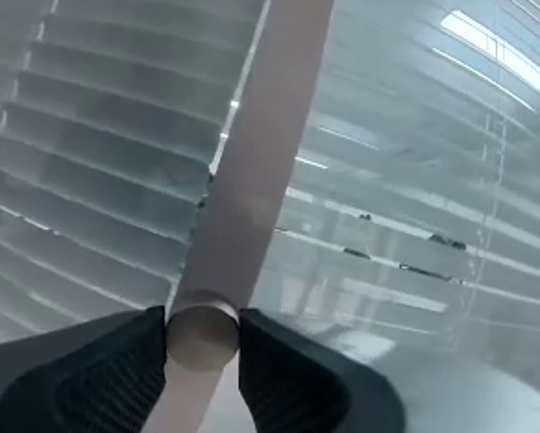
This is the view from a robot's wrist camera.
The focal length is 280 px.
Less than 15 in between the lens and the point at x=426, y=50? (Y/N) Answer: Y.
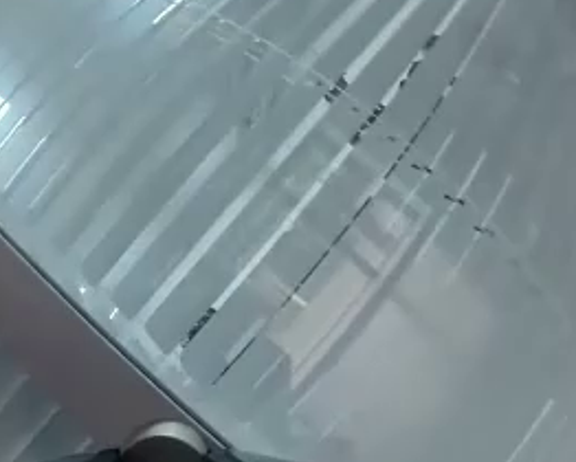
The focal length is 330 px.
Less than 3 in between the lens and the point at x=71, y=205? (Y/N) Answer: N.
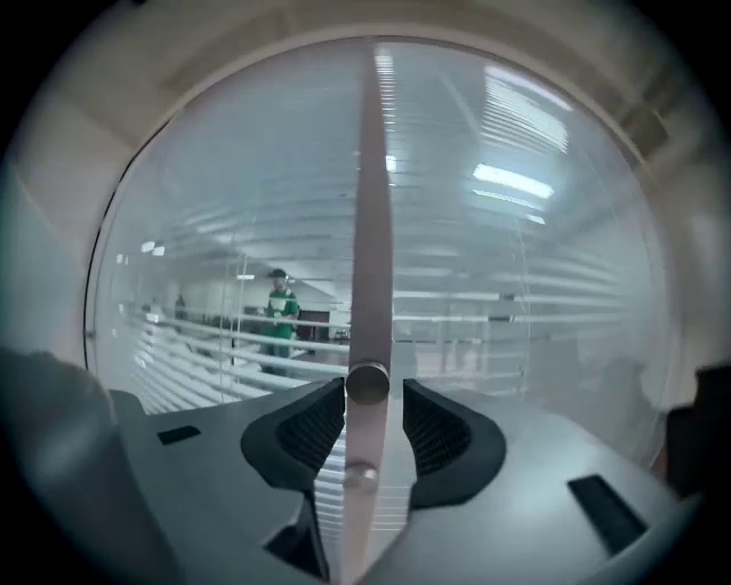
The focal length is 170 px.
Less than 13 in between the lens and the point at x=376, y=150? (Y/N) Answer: Y.
